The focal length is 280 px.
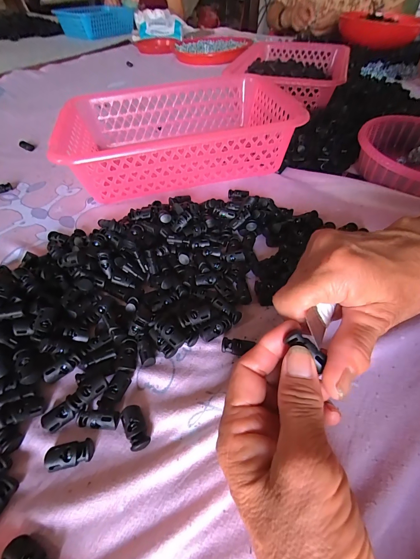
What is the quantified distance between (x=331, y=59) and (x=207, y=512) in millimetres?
827

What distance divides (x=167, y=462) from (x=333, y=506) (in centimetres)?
10.3

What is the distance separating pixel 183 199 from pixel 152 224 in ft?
0.225

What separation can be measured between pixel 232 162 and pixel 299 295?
0.238 metres

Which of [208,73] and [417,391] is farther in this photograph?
[208,73]

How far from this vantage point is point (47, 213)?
355 mm

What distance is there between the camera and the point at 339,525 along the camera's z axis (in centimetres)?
10.9

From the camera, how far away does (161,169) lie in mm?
335

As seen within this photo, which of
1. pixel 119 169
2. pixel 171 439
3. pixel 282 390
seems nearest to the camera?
pixel 282 390

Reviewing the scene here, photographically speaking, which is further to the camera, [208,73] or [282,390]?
[208,73]

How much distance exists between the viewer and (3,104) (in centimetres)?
59.5

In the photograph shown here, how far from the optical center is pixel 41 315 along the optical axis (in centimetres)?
22.3

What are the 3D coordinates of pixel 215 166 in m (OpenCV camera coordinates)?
(0.008, -0.142, 0.350)

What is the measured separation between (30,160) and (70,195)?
0.435 feet

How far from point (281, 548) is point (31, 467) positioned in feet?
0.526

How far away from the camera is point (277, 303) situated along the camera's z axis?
18.6 cm

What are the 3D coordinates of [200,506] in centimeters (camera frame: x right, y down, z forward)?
(-0.6, 13.4, 16.4)

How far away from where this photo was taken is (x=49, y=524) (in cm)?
15.7

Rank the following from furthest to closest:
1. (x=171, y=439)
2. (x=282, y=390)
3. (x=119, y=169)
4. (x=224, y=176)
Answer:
(x=224, y=176) > (x=119, y=169) > (x=171, y=439) > (x=282, y=390)

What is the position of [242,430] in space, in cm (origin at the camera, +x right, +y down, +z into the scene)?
(1.7, 8.1, 14.9)

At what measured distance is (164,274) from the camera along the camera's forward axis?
27.5 cm

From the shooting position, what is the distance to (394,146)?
1.344 feet

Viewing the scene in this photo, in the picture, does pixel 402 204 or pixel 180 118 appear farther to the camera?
pixel 180 118
